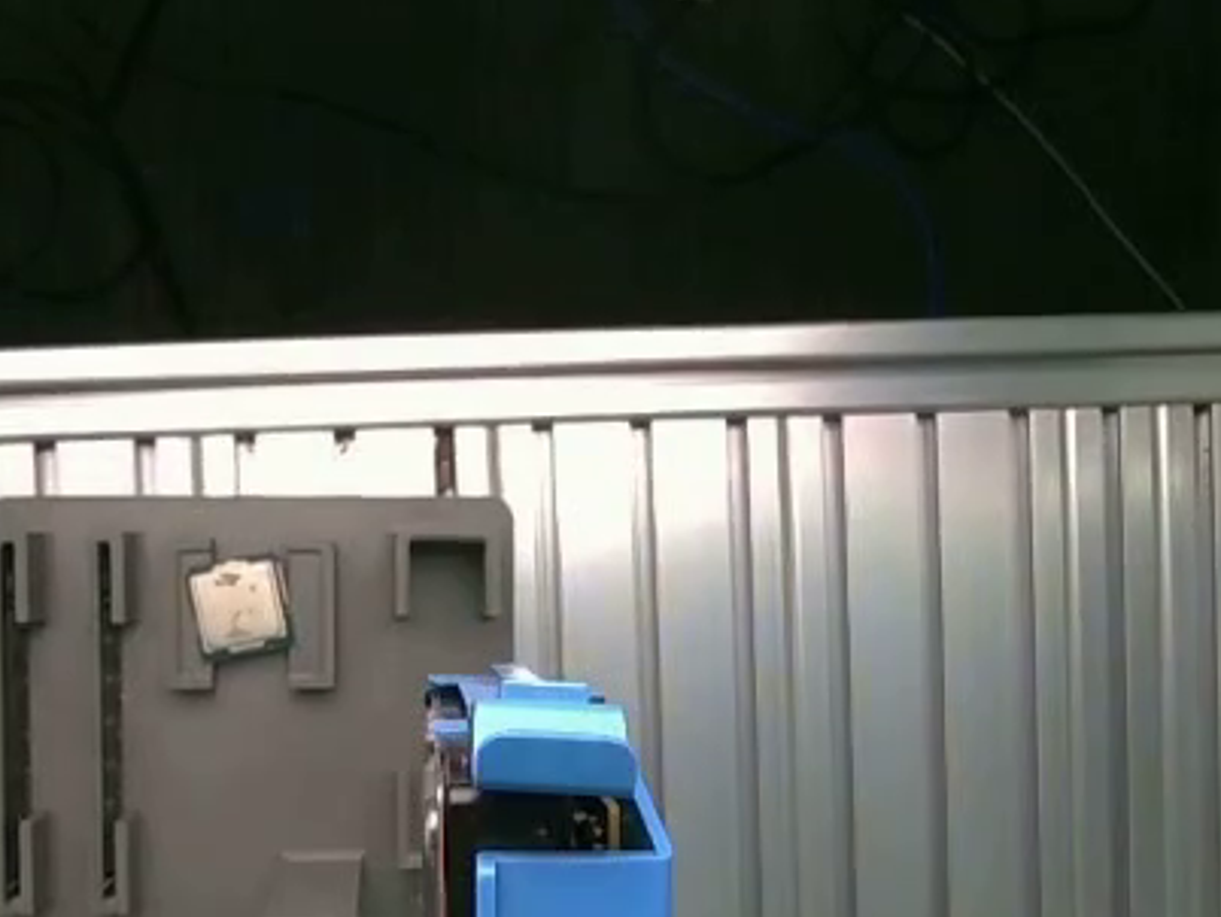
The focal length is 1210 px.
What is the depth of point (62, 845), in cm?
47.0
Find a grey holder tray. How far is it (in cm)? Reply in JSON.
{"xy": [211, 866], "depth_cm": 47.8}
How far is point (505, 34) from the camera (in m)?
1.314
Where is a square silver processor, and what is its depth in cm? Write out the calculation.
Location: (238, 596)
Edges: (232, 559), (249, 652)
Apparent span = sqrt((249 - 232)^2 + (652 - 559)^2) = 95 px
Actual span ≈ 3.6 cm
Distance = focal length * actual span / apparent span = 1210 * 3.6 / 95 = 45.9 cm
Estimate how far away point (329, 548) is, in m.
0.466
